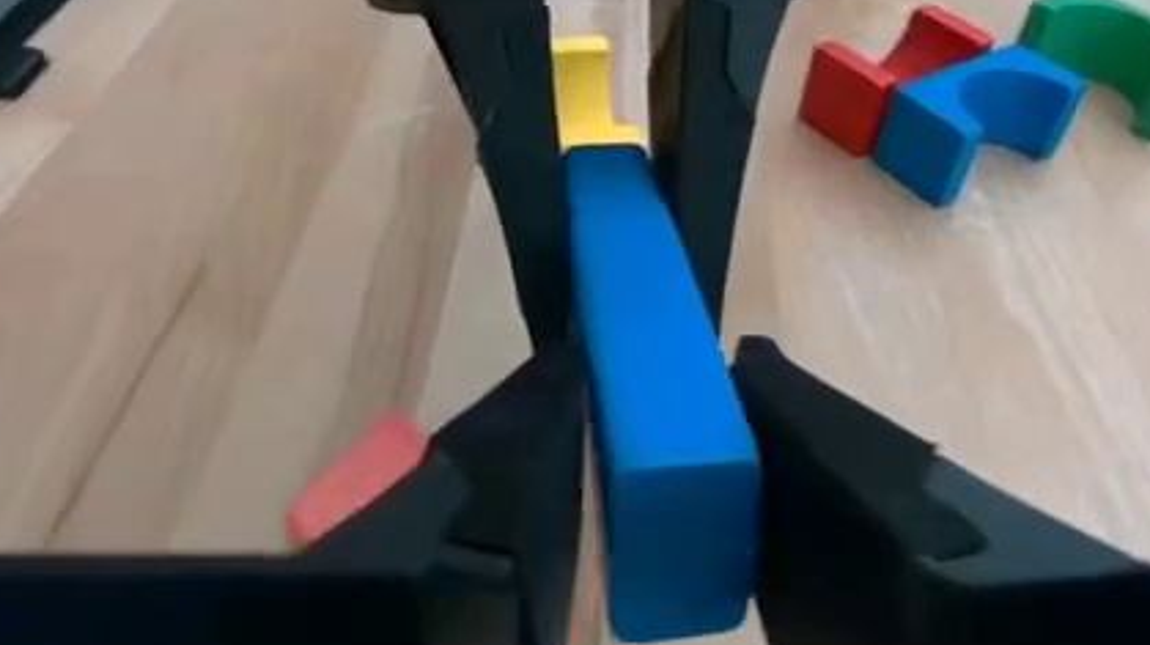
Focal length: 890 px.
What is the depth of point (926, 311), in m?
0.25
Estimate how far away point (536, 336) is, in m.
0.13
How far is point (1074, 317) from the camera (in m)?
0.25
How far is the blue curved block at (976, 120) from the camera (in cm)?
28.7
